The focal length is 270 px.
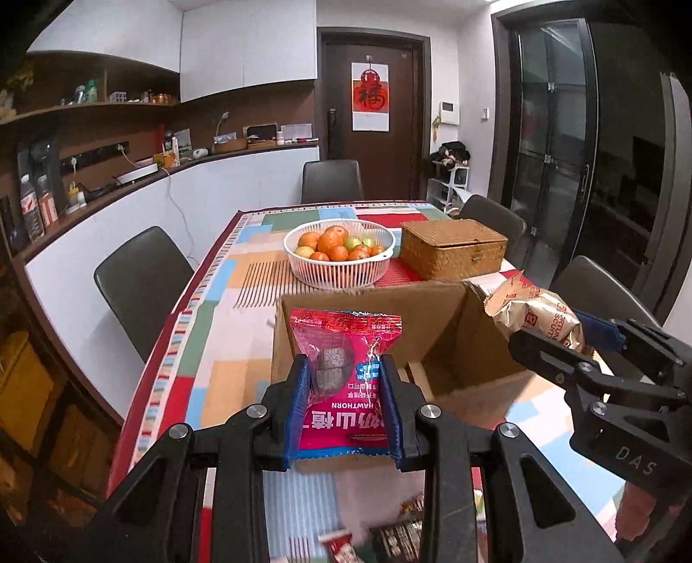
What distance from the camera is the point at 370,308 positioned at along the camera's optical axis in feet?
0.96

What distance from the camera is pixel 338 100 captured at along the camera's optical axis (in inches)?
71.38

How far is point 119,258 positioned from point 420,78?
2466mm

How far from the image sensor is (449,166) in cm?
181.0

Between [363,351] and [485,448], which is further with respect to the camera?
[363,351]

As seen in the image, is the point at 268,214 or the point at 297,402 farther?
the point at 268,214

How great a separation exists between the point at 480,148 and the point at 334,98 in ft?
4.12

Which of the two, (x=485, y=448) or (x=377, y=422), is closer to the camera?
(x=485, y=448)

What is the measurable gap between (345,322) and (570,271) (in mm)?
719

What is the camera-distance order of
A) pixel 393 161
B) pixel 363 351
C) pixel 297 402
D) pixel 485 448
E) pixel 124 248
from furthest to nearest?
pixel 393 161 > pixel 124 248 > pixel 363 351 > pixel 297 402 > pixel 485 448

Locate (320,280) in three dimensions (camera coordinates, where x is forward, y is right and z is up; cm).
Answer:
(53.3, -4.6, 2.9)

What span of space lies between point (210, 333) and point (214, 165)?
166.3cm

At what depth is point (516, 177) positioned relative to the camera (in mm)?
1444

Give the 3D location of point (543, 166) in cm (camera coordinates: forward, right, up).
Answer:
(115.0, 123.7, 79.6)

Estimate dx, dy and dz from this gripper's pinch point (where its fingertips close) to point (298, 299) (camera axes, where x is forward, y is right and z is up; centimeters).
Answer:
(14.6, -4.7, 3.0)

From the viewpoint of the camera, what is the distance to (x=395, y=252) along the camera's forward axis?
2.265 ft

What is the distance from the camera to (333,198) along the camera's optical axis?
1.55m

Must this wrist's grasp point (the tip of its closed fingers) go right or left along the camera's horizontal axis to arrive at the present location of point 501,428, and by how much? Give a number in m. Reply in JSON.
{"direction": "right", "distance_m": 0.048}

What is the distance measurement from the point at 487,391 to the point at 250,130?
7.151 ft

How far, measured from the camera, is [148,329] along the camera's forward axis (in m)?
0.62

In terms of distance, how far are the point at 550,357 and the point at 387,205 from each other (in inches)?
41.29

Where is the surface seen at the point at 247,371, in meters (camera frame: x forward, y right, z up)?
(0.371, -0.145, -0.116)

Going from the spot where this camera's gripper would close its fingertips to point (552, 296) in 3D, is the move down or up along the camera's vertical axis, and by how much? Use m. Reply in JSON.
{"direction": "up", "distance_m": 0.034}

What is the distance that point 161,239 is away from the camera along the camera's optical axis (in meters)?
0.74

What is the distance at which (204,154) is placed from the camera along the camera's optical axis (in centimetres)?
160.1

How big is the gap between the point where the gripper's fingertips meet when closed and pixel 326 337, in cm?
2.1

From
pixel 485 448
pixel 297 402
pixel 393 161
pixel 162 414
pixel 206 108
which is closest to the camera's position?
pixel 485 448
